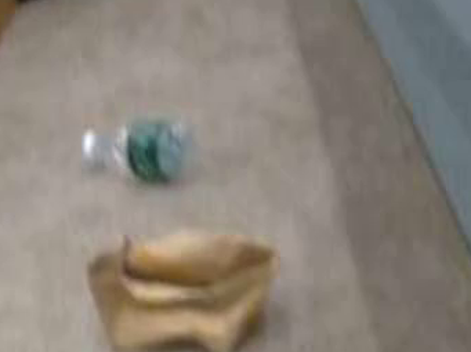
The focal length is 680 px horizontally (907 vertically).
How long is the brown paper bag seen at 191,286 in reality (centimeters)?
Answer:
Approx. 17.1 cm.
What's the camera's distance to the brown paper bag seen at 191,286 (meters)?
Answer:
Approx. 0.674 m.
